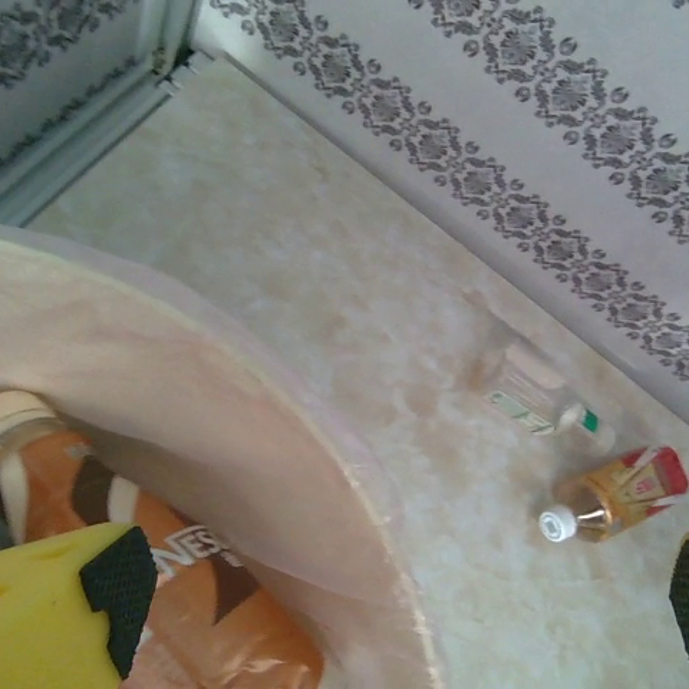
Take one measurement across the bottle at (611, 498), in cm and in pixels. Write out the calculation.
Actual size ≈ 6.0 cm
Edges: (599, 469), (624, 528)
Apparent size = √((624 - 599)² + (528 - 469)²) = 64 px
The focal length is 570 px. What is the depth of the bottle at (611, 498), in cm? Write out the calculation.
Depth = focal length × actual size / apparent size = 570 × 6.0 / 64 = 53.4 cm
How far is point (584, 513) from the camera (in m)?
0.545
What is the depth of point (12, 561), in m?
0.075
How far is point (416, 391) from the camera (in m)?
0.549
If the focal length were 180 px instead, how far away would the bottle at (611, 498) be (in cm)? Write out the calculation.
Depth = focal length × actual size / apparent size = 180 × 6.0 / 64 = 16.9 cm
